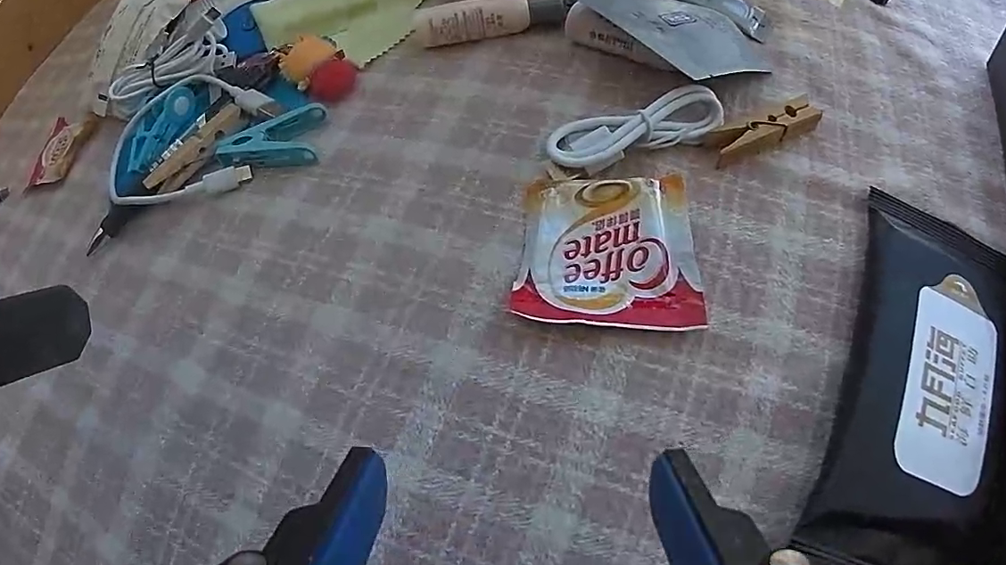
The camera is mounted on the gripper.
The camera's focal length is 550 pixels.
In this frame rotated by 180 degrees, is the wooden peg to the left or right of the dark wipes pack?
1) right
2) left
=> 1
Which side of the image centre is crowded by the wooden peg, right or left?
1) right
2) left
=> 1
After a 180-degree roll of the camera about its lens axis, is the sachet near (609, 265) pictured to the right or left of the dark wipes pack?
1) right
2) left
=> 1
